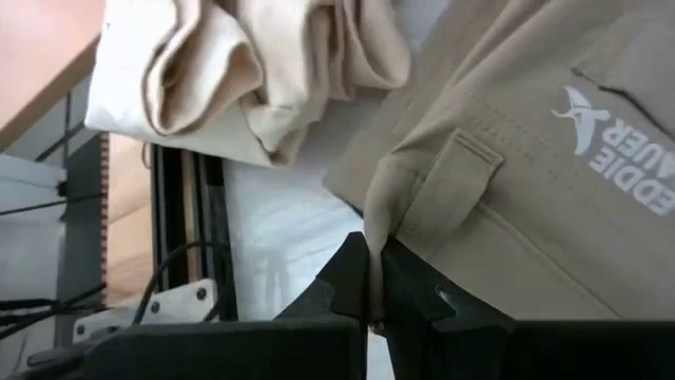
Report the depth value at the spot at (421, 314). ~6.1 cm.
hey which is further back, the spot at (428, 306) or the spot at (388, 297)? The spot at (388, 297).
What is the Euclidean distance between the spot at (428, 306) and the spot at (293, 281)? ~20.6 cm.
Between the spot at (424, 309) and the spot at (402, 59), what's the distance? ~19.6 cm.
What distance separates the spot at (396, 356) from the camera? ~7.9 cm.
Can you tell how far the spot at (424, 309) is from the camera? ~6.1 cm.
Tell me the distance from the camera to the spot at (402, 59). ~22.3 cm.
